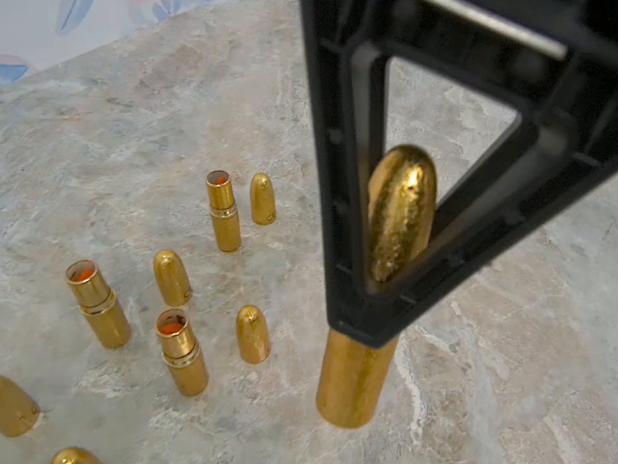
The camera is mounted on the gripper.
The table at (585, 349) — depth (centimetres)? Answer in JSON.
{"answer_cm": 28.0}

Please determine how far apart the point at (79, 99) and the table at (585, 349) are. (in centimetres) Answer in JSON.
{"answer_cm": 50.5}

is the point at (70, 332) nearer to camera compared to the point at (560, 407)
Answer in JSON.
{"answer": false}

